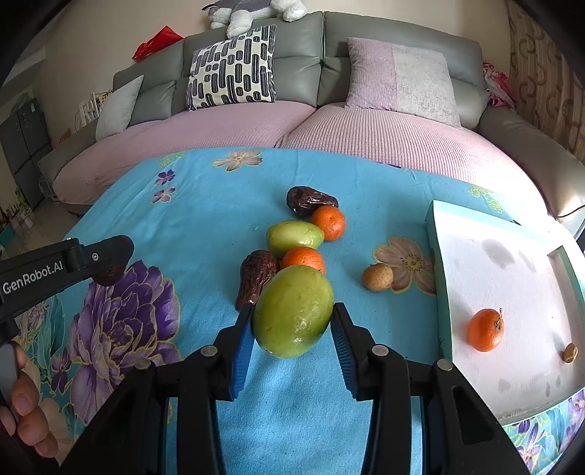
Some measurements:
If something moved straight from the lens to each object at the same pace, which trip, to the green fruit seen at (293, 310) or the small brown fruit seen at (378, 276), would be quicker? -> the green fruit
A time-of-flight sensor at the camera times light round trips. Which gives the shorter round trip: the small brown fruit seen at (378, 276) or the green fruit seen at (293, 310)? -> the green fruit
